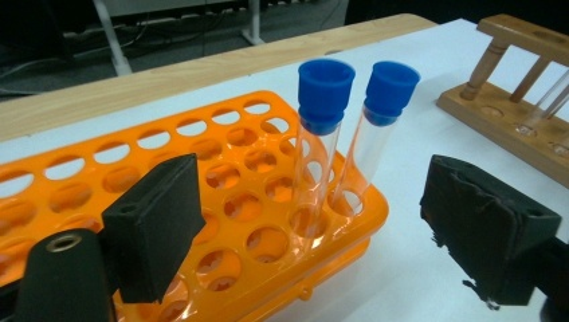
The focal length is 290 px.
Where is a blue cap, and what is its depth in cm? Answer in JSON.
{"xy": [326, 75], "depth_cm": 8.7}
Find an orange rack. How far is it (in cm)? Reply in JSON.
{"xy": [250, 270], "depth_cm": 11.8}
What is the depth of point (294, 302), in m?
0.16
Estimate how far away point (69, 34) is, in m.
1.67
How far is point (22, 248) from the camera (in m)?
0.12
